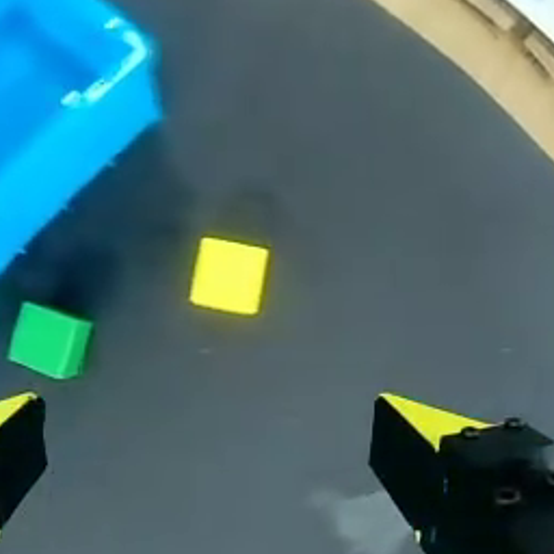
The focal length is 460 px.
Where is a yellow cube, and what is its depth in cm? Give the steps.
Position in the image: (228, 275)
Edge pixels: (192, 270), (267, 283)
Size in pixels = √((267 − 192)² + (283 − 270)²) = 76 px
Real size ≈ 3.4 cm
Distance = focal length × real size ÷ size in pixels = 460 × 3.4 ÷ 76 = 20.6 cm
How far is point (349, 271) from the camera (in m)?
0.23
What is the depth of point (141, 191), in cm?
24.3
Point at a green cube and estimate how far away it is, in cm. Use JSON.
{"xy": [53, 343], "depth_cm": 20.2}
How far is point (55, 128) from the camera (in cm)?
17.5
